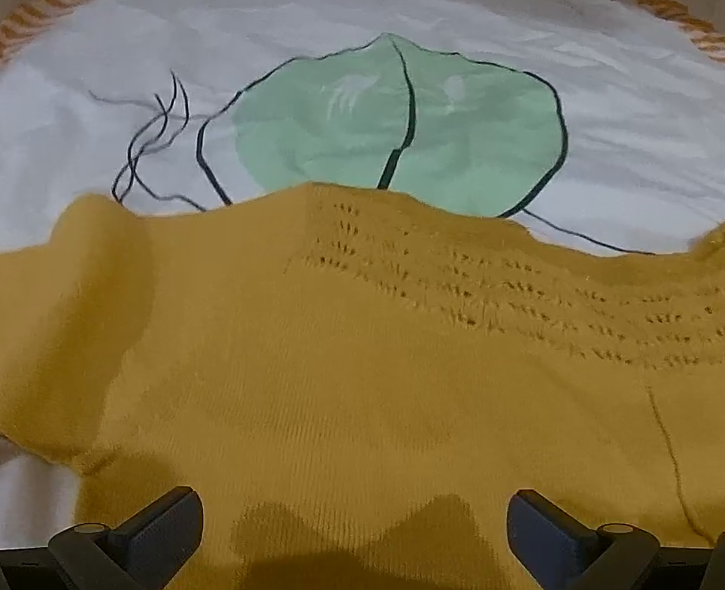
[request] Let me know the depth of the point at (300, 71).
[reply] 16 inches
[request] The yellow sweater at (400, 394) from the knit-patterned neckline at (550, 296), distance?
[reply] 3 inches
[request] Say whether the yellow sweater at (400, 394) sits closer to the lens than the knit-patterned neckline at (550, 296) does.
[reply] Yes
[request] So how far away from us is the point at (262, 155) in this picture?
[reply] 12 inches
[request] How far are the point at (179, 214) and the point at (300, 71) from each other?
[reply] 8 inches
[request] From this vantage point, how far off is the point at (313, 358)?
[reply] 8 inches
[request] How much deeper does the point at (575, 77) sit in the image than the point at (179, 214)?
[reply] 5 inches
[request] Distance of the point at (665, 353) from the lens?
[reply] 8 inches
